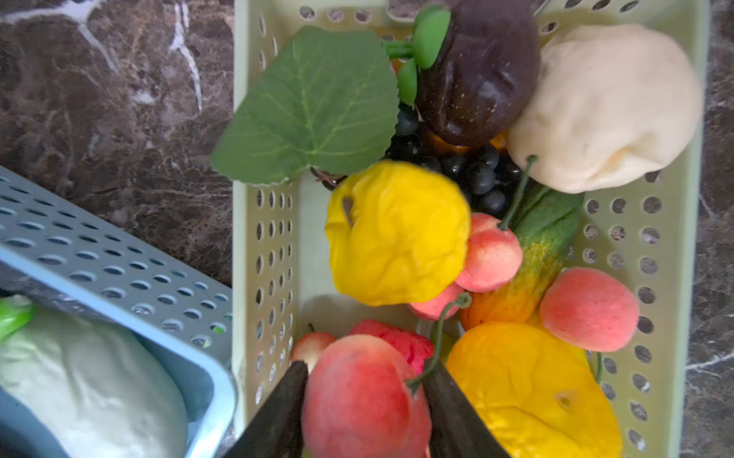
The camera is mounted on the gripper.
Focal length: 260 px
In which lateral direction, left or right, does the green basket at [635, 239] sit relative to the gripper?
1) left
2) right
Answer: 2)
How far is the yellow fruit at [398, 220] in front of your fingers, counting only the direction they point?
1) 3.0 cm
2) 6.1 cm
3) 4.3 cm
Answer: 1)
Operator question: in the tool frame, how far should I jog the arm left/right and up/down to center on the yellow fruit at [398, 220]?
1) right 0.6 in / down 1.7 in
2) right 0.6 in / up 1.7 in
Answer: 2)
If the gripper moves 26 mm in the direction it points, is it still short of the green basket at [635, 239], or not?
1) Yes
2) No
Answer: 1)
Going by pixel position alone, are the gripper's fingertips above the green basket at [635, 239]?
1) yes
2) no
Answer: 2)
